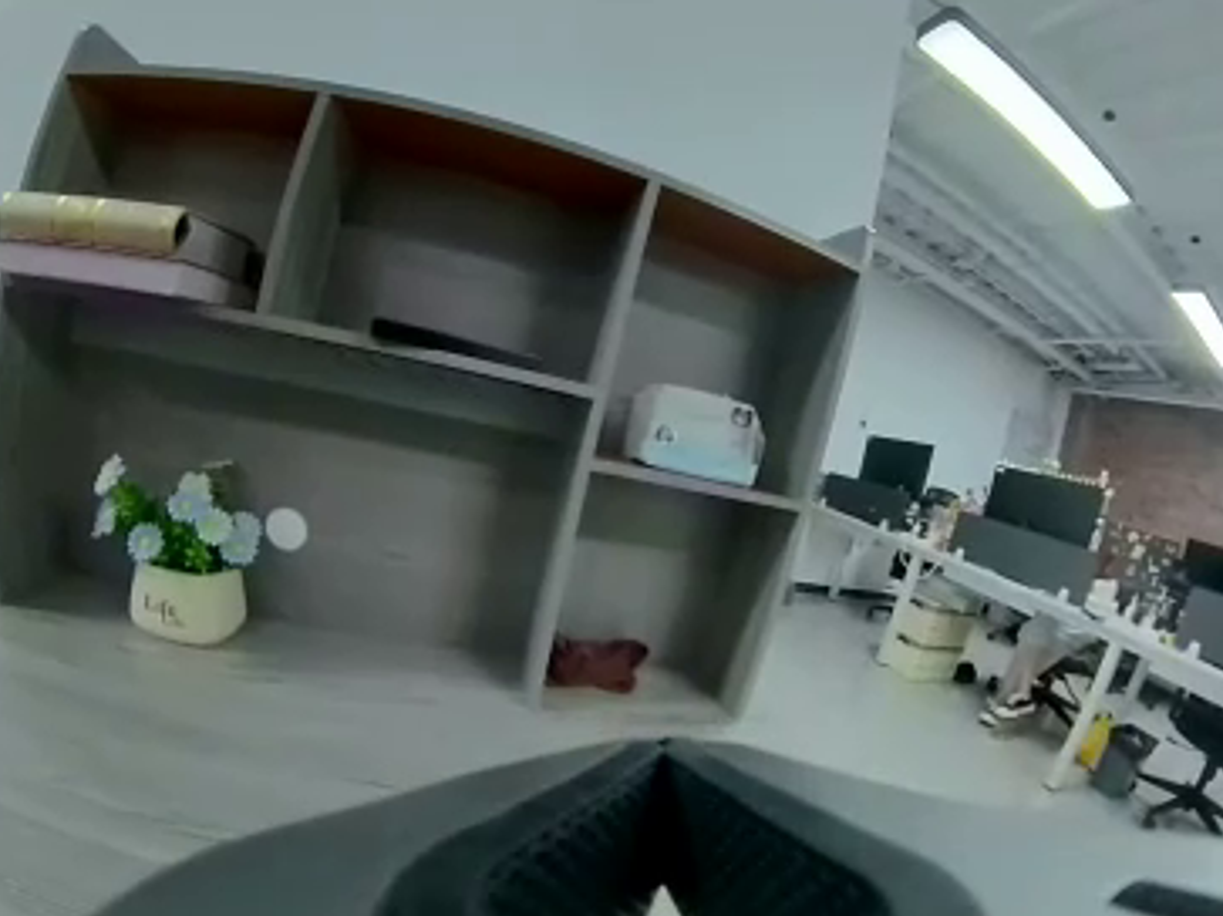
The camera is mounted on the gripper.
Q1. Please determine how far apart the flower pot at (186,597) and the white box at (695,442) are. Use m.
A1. It comes to 0.539 metres.

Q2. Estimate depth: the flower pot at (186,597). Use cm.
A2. Estimated at 39.1 centimetres.

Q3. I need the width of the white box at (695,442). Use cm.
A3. My estimate is 9.3 centimetres.

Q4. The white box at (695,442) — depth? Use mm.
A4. Estimated at 517 millimetres.

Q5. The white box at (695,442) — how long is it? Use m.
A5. Probably 0.148 metres.

